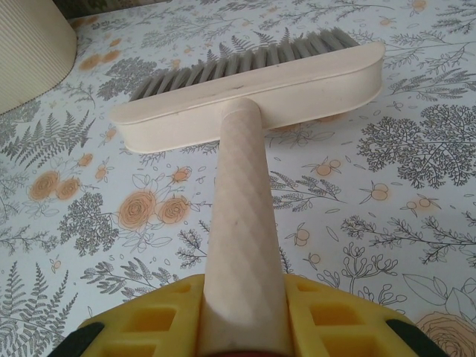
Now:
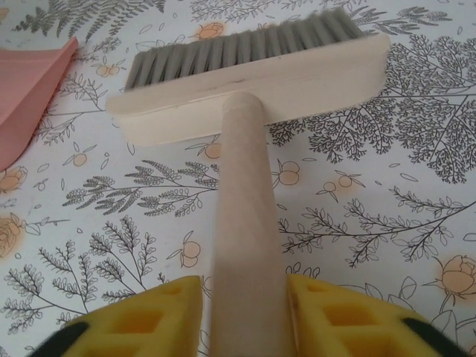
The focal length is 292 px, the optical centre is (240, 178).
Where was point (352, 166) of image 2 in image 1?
[431, 192]
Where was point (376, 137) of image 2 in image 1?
[455, 172]
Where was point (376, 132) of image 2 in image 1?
[456, 169]
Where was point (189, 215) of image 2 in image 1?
[302, 211]
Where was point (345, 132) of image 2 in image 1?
[428, 166]
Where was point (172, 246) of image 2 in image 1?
[289, 230]
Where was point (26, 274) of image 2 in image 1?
[190, 234]
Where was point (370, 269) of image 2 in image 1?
[439, 267]
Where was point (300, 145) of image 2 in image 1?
[390, 172]
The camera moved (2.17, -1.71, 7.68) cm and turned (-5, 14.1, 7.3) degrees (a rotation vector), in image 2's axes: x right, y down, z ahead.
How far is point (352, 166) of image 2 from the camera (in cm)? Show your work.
Same point in image 1: (431, 192)
Lens distortion: small
With the camera's turn undone = (431, 192) rotated by (5, -14.1, -7.3) degrees = (340, 149)
Shift in y = 149 - 166 = -17 px
Pixels from centre = 149 - 178 = -29 px
Depth = (focal length * move down - pixels from centre * move ahead) / shift = (292 * (-1.71) - (-29) * 7.68) / (-17) = (-499.32 - (-222.72)) / (-17) = -276.6 / (-17) = 16.3 cm
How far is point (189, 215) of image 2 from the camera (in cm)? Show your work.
Same point in image 1: (302, 211)
Lens distortion: small
With the camera's turn undone = (302, 211) rotated by (5, -14.1, -7.3) degrees = (231, 181)
Shift in x = 231 - 189 = 42 px
Pixels from centre = 231 - 240 = -9 px
Depth = (focal length * move right - pixels from centre * move ahead) / shift = (292 * 2.17 - (-9) * 7.68) / 42 = (633.64 - (-69.12)) / 42 = 702.76 / 42 = 16.7 cm
